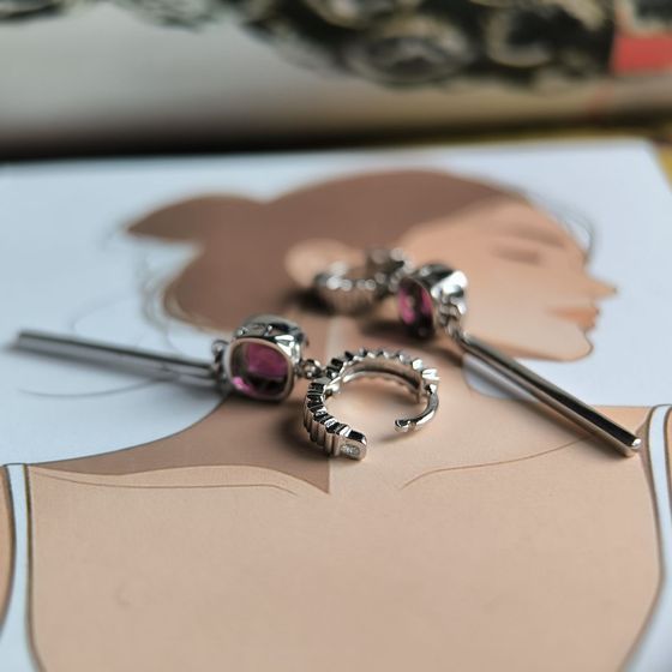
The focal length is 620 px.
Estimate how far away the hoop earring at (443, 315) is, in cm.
8.1
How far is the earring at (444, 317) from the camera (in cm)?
8.1
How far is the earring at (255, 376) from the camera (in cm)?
7.0
